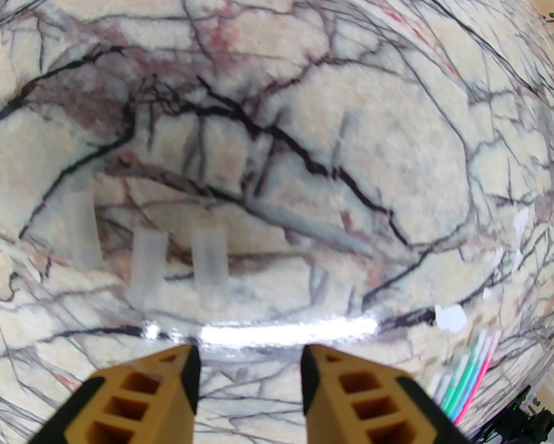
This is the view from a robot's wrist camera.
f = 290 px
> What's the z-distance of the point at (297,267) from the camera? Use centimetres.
13.6 centimetres
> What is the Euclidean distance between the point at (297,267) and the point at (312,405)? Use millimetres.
72 millimetres
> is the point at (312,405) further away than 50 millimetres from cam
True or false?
True
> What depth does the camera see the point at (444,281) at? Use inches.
6.0 inches
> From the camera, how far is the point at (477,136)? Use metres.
0.143 metres
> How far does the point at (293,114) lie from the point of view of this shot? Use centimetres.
12.7 centimetres
